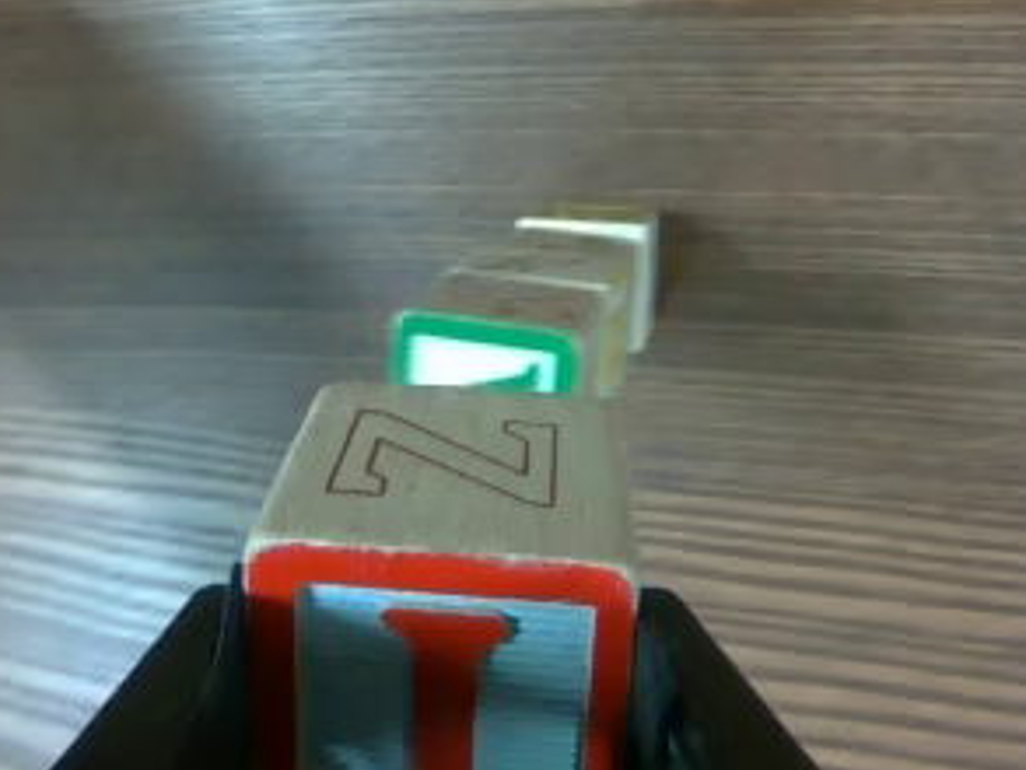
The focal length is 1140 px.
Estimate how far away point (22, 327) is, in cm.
34.3
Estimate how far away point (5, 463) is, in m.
0.353
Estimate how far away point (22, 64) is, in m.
0.329
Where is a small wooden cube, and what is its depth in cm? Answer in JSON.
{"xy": [439, 565], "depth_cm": 8.6}
